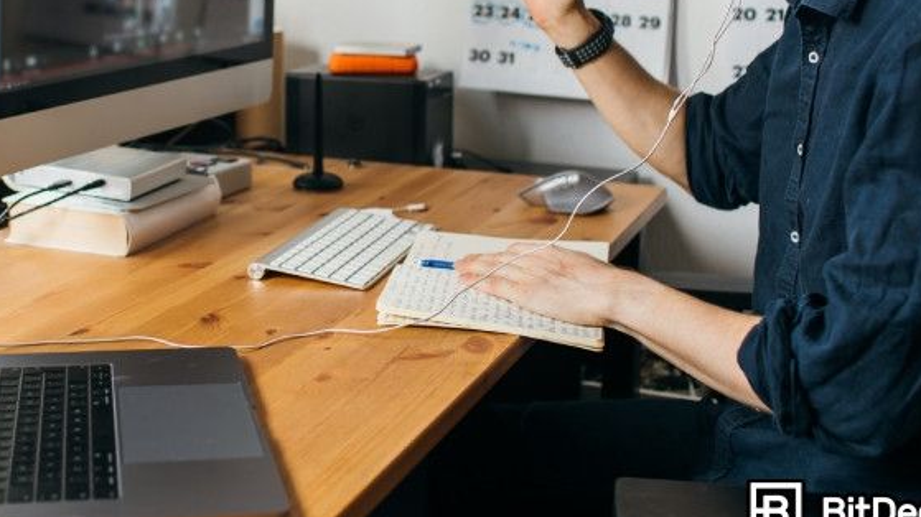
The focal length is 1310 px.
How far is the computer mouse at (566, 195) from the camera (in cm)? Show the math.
Edges: (520, 193), (613, 197)
True size ≈ 13.1 cm
Size in pixels = √((613 - 520)² + (197 - 193)²) = 93 px
Depth = focal length · true size / size in pixels = 1310 · 13.1 / 93 = 184.5 cm
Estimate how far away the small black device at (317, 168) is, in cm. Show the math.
Edges: (319, 71), (319, 193)
True size ≈ 18.5 cm
Size in pixels = 193 - 71 = 122 px
Depth = focal length · true size / size in pixels = 1310 · 18.5 / 122 = 198.6 cm
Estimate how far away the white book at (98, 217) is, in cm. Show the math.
Edges: (7, 240), (220, 203)
True size ≈ 27.4 cm
Size in pixels = √((220 - 7)² + (240 - 203)²) = 216 px
Depth = focal length · true size / size in pixels = 1310 · 27.4 / 216 = 166.2 cm
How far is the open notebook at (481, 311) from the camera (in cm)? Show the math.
Edges: (375, 310), (601, 329)
True size ≈ 24.1 cm
Size in pixels = √((601 - 375)² + (329 - 310)²) = 227 px
Depth = focal length · true size / size in pixels = 1310 · 24.1 / 227 = 139.1 cm
